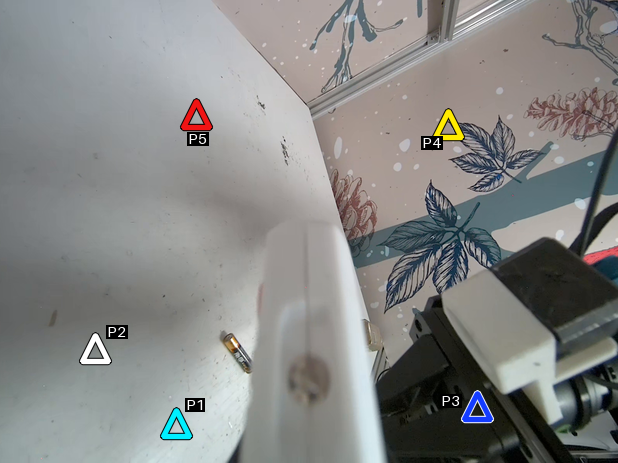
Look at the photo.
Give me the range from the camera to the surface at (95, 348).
approximately 158 millimeters
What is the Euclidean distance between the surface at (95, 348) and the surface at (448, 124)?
approximately 823 millimeters
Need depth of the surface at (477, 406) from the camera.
approximately 133 millimeters
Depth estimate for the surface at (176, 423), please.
approximately 189 millimeters
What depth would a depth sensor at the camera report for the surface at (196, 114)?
approximately 305 millimeters
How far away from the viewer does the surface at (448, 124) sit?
approximately 707 millimeters
